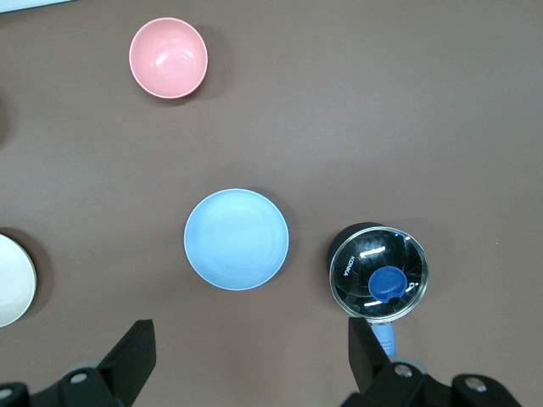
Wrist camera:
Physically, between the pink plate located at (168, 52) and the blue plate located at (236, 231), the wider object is the blue plate.
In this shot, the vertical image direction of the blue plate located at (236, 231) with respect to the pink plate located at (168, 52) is down.
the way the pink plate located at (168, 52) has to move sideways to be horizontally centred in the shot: right.
